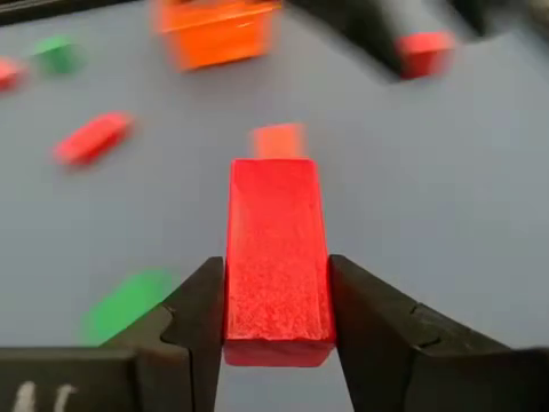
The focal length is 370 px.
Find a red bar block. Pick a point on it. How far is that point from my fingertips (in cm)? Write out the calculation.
Where the fingertips would meet: pixel (273, 269), depth ≈ 10.9 cm
Red bar block: pixel (277, 258), depth ≈ 9.7 cm
Forward = object depth - fingertip depth = 9.7 - 10.9 = -1.2 cm
Right of the fingertips ≈ 0.0 cm
Down from the fingertips ≈ -0.5 cm
Total distance = √(forward² + right² + down²) = √((-1.2)² + 0.0² + (-0.5)²) = 1.3 cm
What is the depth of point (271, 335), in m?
0.09
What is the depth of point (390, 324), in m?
0.07
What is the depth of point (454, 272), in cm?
24.5
